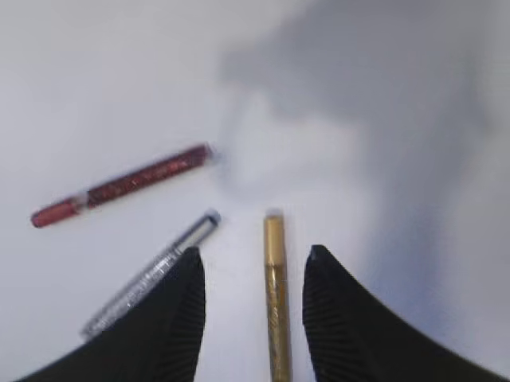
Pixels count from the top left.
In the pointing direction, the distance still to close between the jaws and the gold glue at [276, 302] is 10.4 cm.
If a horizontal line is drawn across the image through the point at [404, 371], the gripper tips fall above it.
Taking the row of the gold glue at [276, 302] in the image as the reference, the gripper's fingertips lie above it.
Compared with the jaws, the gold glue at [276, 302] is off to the right.
